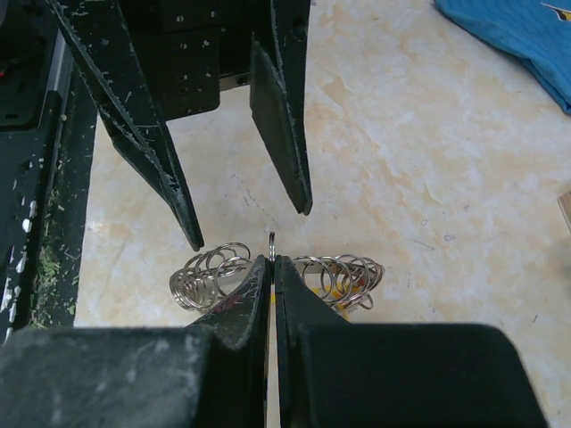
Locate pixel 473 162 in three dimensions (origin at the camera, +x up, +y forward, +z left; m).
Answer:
(0.054, 0.344, -0.186)

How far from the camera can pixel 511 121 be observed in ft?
1.217

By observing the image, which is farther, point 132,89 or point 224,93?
point 224,93

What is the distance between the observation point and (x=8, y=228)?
0.281m

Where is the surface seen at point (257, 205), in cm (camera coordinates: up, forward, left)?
(1.0, 30.8, 2.5)

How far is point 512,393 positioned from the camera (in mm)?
39

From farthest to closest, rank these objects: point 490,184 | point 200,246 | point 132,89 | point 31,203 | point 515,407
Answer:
point 490,184 > point 31,203 > point 200,246 > point 132,89 > point 515,407

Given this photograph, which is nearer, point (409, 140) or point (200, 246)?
point (200, 246)

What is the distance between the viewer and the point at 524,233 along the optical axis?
0.315 metres

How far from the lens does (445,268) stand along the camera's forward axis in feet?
0.967

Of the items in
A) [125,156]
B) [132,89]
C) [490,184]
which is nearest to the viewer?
[132,89]

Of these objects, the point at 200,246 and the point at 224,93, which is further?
the point at 224,93

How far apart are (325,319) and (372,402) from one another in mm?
44

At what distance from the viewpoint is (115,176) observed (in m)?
0.310

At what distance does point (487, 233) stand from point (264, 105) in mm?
248

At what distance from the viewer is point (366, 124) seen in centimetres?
35.4

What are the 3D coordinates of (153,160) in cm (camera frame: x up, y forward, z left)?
(2.2, 13.6, 5.1)

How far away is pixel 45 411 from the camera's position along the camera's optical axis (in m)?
0.036

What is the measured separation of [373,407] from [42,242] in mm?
337

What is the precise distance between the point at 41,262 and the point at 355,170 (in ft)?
0.934

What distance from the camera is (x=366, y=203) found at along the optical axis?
1.036ft

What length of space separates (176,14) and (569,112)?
426mm

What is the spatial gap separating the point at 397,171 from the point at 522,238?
4.95 inches
